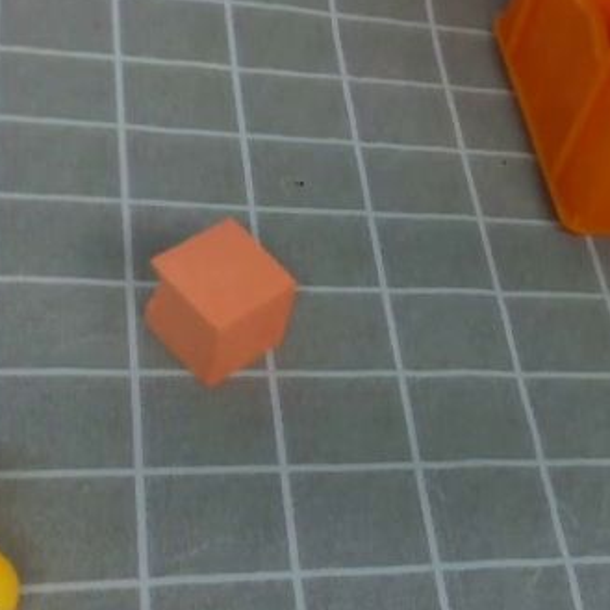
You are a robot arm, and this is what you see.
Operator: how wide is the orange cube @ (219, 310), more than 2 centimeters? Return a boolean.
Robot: True
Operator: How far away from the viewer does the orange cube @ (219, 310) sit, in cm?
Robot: Its depth is about 37.1 centimeters.
